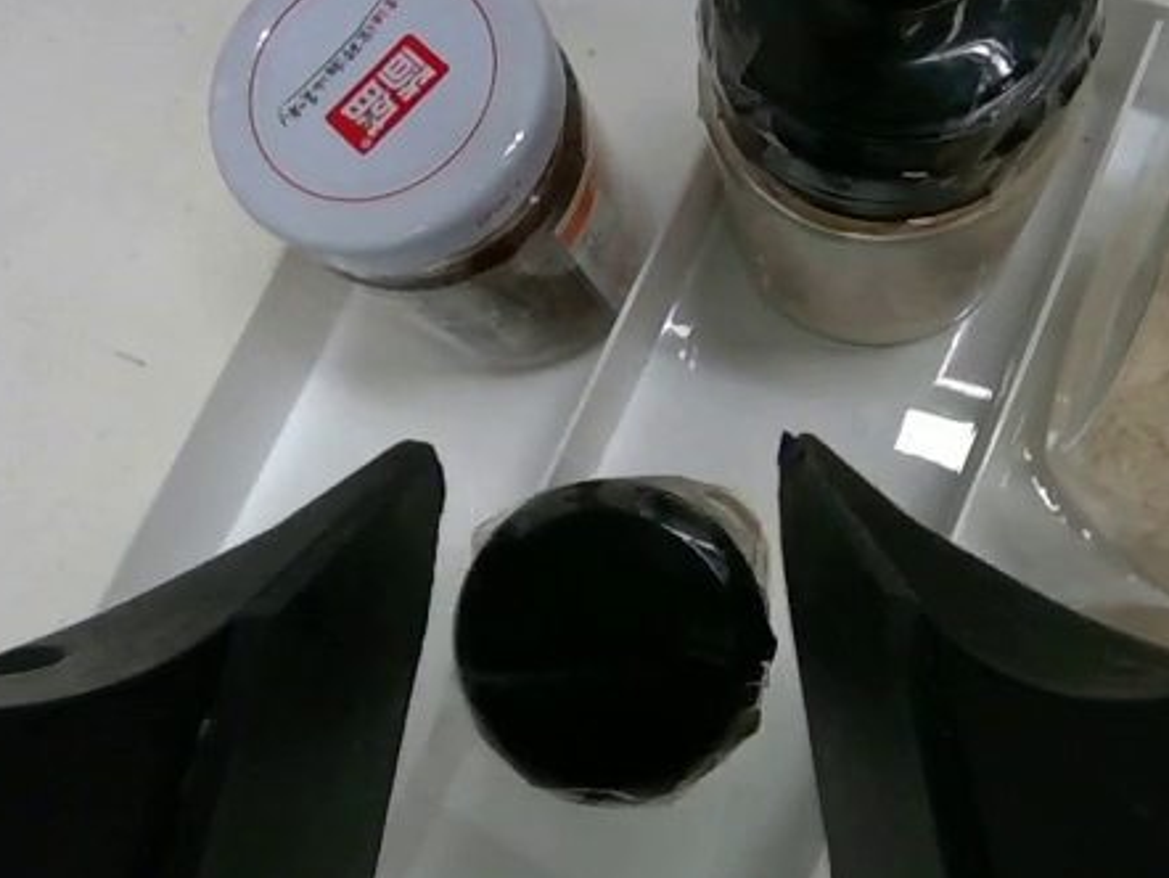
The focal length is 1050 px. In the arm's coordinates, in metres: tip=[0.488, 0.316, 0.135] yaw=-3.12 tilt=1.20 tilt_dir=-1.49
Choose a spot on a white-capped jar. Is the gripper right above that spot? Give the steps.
White-capped jar: at (403, 130)
Where the gripper would land: (692, 541)
Gap right in the image ≈ -0.034 m
Gap up in the image ≈ 0.056 m
Image right, in the arm's axes = (cos(yaw), sin(yaw)) = (cos(-3.12), sin(-3.12)) = (-1.000, -0.022)
Image up, in the arm's axes = (-sin(yaw), cos(yaw)) = (0.022, -1.000)
Move = gap right × image right + gap up × image up = -0.034 × (-1.000, -0.022) + 0.056 × (0.022, -1.000) = (0.035, -0.055) m
Target = tip + move = (0.488, 0.316) + (0.035, -0.055) = (0.523, 0.261) m
Length of the move = √(0.035² + (-0.055)²) = 0.065 m
Lined up (within 0.02 m)? 0.065 ≥ 0.02, so no
